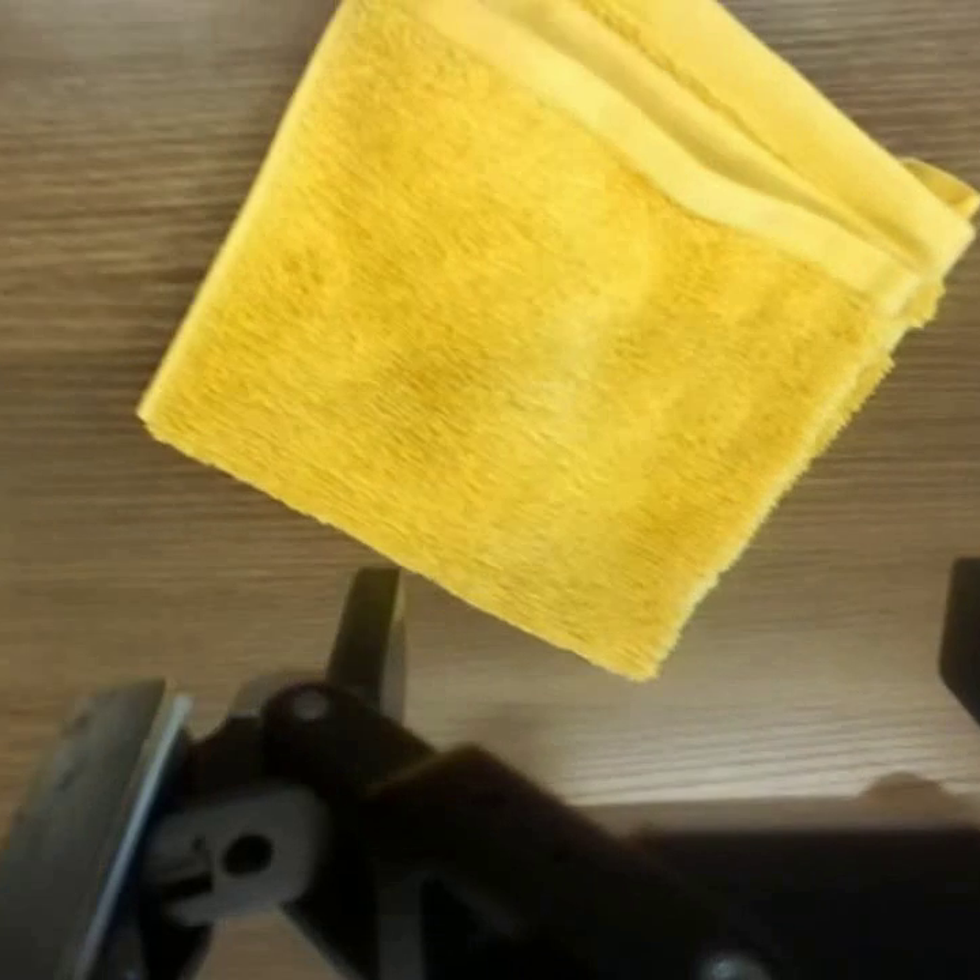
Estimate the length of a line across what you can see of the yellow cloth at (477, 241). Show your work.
Actual size: about 18.6 cm
Edge pixels: (276, 136), (838, 430)
Size in pixels = sqrt((838 - 276)^2 + (430 - 136)^2) = 634 px
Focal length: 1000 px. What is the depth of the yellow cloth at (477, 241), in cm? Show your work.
Distance = focal length * actual size / size in pixels = 1000 * 18.6 / 634 = 29.3 cm
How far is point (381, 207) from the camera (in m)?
0.284
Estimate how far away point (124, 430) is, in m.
0.309
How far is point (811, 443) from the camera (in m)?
0.308
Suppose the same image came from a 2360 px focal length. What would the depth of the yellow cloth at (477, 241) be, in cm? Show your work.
Distance = focal length * actual size / size in pixels = 2360 * 18.6 / 634 = 69.2 cm
